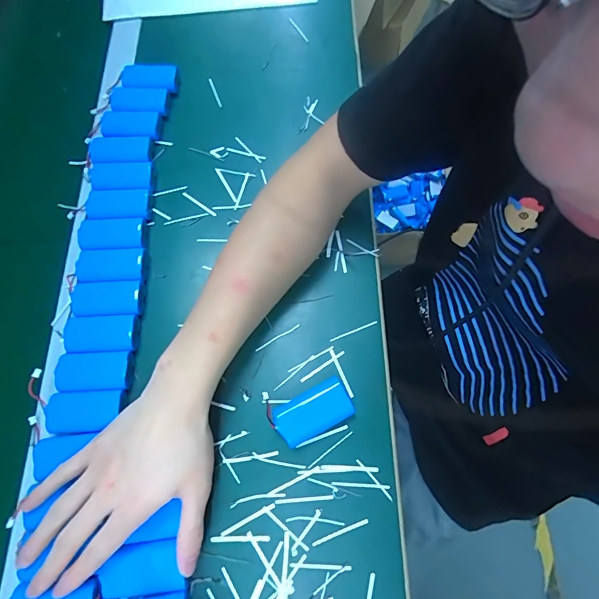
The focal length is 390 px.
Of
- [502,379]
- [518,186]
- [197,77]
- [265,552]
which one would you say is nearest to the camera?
[518,186]

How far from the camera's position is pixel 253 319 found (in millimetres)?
349

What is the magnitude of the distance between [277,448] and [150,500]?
0.11 metres

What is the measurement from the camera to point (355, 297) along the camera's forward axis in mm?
398

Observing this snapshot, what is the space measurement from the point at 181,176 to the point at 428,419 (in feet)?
1.44

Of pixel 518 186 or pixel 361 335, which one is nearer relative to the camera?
pixel 518 186

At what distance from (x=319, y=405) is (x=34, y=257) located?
0.37 m

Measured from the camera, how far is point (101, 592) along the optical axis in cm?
31.0

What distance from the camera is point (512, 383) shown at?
0.36m

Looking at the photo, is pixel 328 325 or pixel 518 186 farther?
pixel 328 325

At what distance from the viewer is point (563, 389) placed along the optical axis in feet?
1.04

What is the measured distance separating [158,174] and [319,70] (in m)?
0.29

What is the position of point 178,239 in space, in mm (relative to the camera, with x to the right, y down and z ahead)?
(-135, -66, 431)

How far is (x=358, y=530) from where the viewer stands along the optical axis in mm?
327

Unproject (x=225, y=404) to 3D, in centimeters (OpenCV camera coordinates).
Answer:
(-6.9, 10.0, 36.5)

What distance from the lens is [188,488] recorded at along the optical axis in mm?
305

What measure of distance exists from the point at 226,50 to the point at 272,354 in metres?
0.41

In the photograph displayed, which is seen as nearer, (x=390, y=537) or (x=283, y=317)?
(x=390, y=537)

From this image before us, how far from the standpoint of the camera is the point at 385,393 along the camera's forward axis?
1.193 feet

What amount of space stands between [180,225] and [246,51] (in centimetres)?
26.4

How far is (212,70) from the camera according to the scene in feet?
1.66

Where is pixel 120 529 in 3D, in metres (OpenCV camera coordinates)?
(-0.137, 0.176, 0.295)

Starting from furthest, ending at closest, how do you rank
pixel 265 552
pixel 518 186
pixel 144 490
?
1. pixel 265 552
2. pixel 144 490
3. pixel 518 186
